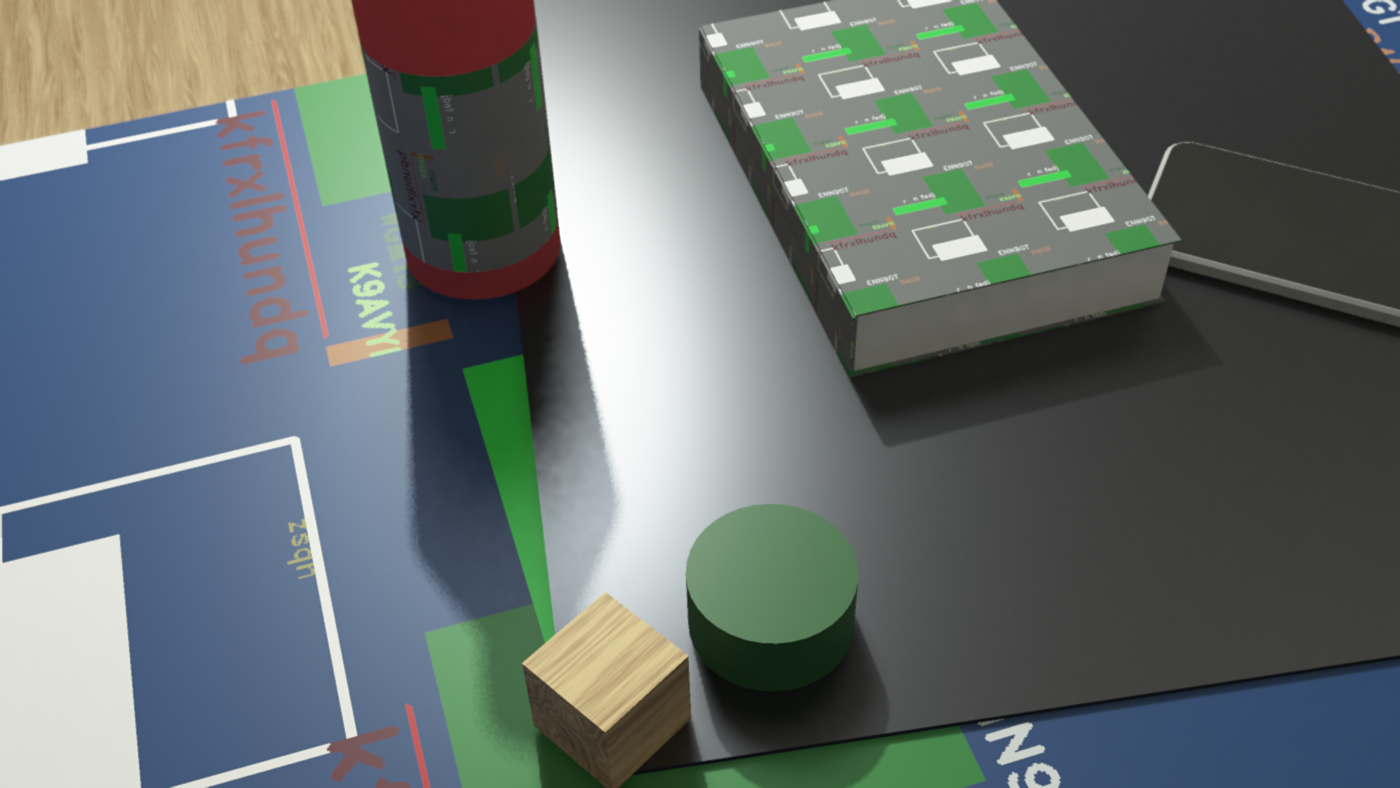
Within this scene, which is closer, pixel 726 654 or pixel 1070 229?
pixel 726 654

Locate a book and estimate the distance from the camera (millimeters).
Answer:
(929, 176), 643 millimeters

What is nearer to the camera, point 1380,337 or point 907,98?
point 1380,337

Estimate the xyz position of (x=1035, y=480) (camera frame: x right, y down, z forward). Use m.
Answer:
(0.122, 0.031, 0.577)

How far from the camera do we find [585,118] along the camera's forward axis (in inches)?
28.69

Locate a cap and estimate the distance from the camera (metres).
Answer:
(771, 596), 0.510 metres

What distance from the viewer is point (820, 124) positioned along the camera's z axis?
0.668m

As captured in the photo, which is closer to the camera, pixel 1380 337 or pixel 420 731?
pixel 420 731

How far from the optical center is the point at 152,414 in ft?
2.006

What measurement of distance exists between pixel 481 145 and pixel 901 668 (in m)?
0.246

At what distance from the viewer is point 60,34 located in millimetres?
2138

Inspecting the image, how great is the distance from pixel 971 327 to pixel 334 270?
265 mm

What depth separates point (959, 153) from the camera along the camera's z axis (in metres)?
0.653

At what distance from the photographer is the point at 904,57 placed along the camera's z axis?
0.699m

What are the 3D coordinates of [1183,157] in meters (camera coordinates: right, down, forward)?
(0.210, -0.102, 0.687)

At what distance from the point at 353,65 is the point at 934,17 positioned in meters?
1.489

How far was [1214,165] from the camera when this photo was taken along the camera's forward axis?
2.241 feet

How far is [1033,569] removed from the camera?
549 mm

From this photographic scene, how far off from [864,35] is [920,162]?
3.62 inches
